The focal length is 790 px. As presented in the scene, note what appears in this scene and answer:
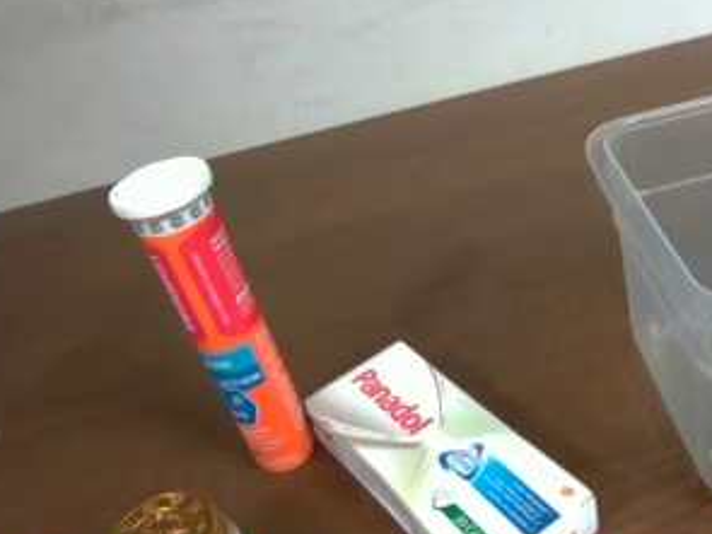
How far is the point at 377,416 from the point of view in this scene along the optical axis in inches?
12.14

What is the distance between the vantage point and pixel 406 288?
16.54 inches

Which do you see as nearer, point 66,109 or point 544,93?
point 544,93

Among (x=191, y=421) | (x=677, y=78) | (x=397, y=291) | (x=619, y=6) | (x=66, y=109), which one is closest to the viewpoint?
(x=191, y=421)

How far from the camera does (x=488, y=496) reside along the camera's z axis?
26.4cm

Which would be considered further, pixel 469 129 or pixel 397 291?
pixel 469 129

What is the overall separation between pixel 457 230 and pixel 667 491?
0.216 meters

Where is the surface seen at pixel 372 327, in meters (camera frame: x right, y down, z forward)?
(0.010, 0.031, 0.400)

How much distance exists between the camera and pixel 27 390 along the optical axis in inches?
17.24

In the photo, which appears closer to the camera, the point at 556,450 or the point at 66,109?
the point at 556,450

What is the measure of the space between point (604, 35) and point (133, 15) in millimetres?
352

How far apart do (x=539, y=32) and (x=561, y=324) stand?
32.3cm

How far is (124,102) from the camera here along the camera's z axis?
2.069ft

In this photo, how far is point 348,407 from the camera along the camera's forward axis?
0.319m

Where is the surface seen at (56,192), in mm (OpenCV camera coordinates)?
(-235, -59, 670)

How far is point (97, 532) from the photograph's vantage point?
1.112 ft

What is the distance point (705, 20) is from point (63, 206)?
516mm

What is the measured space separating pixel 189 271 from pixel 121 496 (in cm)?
13.1

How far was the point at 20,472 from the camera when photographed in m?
0.384

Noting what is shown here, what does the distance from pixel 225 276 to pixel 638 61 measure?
42.3 centimetres

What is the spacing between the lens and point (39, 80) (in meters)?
0.621

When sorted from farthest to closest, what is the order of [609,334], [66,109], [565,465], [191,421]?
1. [66,109]
2. [191,421]
3. [609,334]
4. [565,465]

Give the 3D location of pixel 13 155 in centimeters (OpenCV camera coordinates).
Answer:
(-26.0, -8.5, 65.2)
